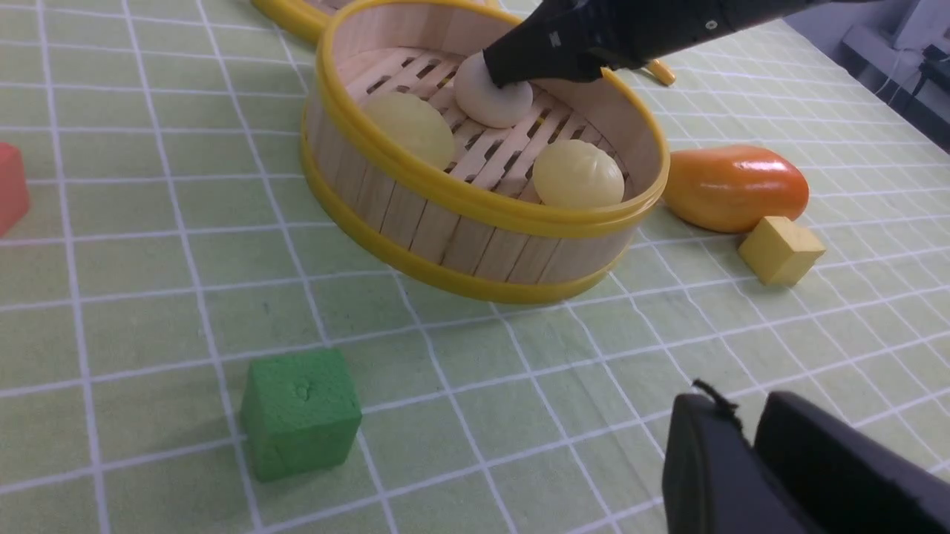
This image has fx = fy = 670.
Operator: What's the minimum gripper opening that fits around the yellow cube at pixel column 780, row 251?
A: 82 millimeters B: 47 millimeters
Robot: B: 47 millimeters
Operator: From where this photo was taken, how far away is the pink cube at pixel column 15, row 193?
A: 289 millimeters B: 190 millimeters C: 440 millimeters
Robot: A: 289 millimeters
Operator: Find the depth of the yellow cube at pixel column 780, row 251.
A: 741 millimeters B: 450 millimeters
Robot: B: 450 millimeters
